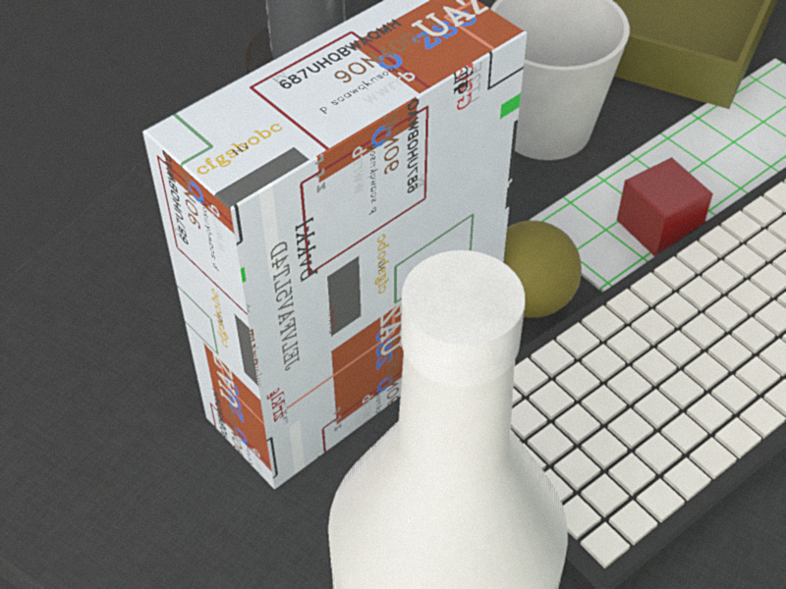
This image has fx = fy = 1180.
From the camera, how far is the ball at [542, 265]?
Options: 0.63 meters | 0.32 meters
0.63 meters
What is the Euclidean distance between the cup at [564, 91] and the cube at [662, 205]?
Options: 0.18 meters | 0.09 meters
0.09 meters
Say the depth of the cup at [564, 91].
Options: 0.23 meters | 0.40 meters | 1.20 meters | 0.69 meters
0.69 meters
Compared with the box at [333, 213], is the cube at [662, 205] farther from the camera?
Options: No | Yes
Yes
whether the spot at pixel [78, 281] is farther from the viewer than the spot at pixel [167, 521]
Options: No | Yes
Yes
